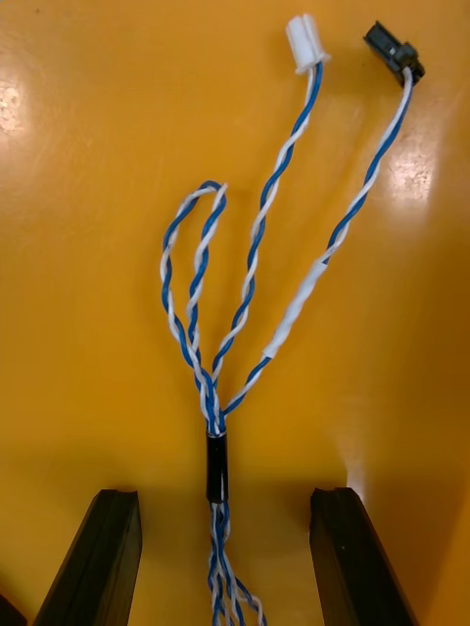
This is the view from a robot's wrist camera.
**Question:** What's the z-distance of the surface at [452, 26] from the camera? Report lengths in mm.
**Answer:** approx. 75 mm

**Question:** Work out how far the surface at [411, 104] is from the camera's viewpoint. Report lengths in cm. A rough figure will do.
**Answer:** approx. 8 cm

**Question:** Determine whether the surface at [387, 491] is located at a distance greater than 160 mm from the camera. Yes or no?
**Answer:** no

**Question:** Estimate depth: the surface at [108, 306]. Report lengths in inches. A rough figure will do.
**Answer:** approx. 3 in

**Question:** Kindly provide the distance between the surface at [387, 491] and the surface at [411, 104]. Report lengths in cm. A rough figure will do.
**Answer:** approx. 9 cm

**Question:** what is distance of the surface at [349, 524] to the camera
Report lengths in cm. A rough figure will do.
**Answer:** approx. 9 cm

